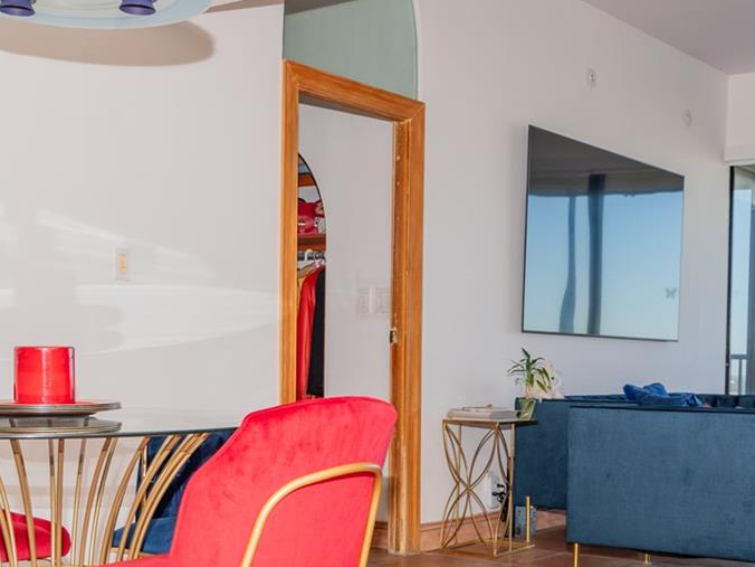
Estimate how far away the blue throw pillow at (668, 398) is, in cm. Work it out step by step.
Endpoints: (633, 397), (702, 400)
Real size ≈ 31.9 cm
Size in the image = √((702 − 633)² + (400 − 397)²) = 69 px
Focal length ≈ 1140 px
Depth = focal length × real size ÷ size in the image = 1140 × 31.9 ÷ 69 = 527.0 cm
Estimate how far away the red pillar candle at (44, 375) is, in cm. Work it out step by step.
Endpoints: (13, 375), (73, 375)
Real size ≈ 12.8 cm
Size in the image = 73 − 13 = 60 px
Depth = focal length × real size ÷ size in the image = 1140 × 12.8 ÷ 60 = 243.2 cm
